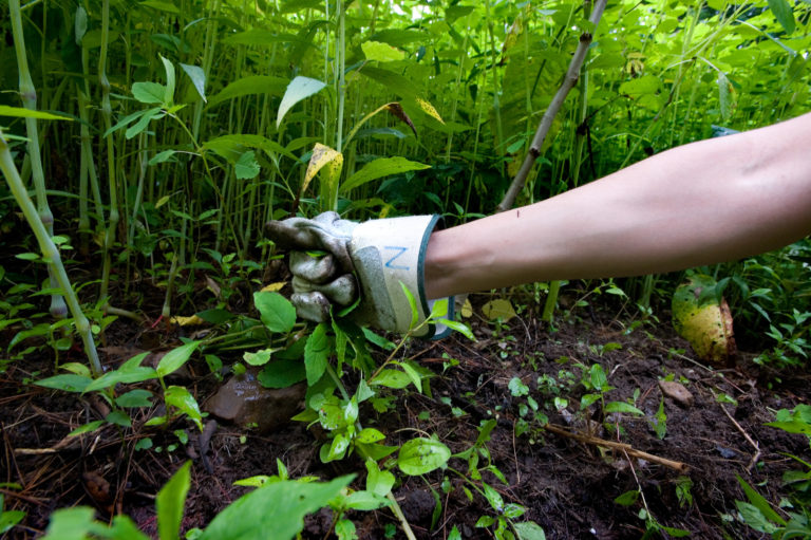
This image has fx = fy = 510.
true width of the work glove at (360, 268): 110 mm
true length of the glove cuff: 114 mm
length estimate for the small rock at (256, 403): 97 mm
